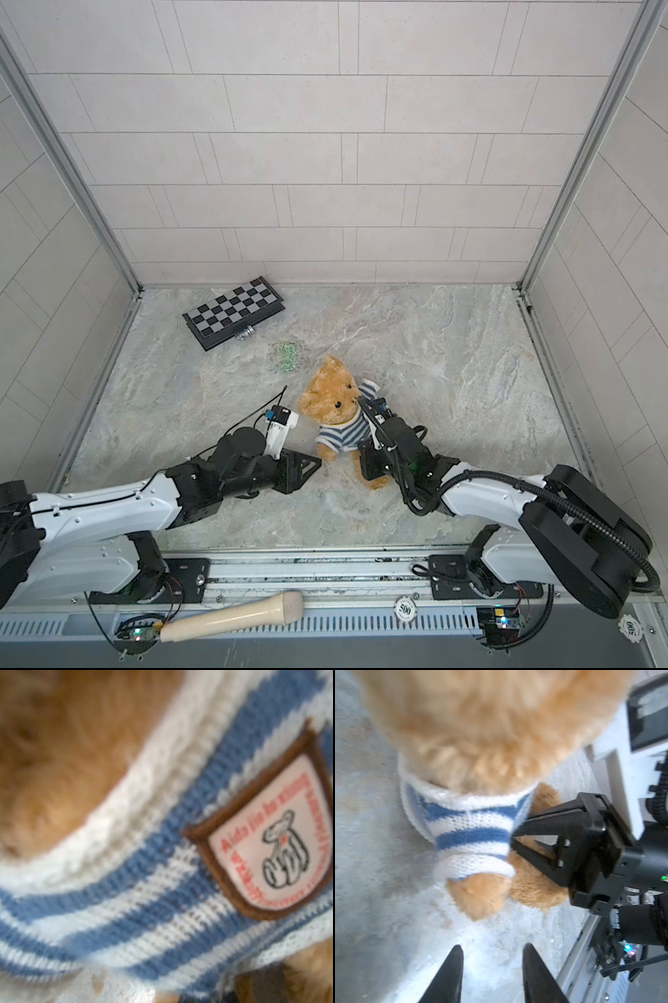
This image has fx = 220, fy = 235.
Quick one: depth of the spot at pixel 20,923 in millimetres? 69
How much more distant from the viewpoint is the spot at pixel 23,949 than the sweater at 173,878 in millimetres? 22
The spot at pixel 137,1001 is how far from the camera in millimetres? 133
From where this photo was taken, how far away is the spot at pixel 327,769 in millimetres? 47
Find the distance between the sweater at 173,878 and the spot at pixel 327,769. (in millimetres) 44
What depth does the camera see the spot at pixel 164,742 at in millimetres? 47
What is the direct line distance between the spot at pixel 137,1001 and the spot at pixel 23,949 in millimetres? 89
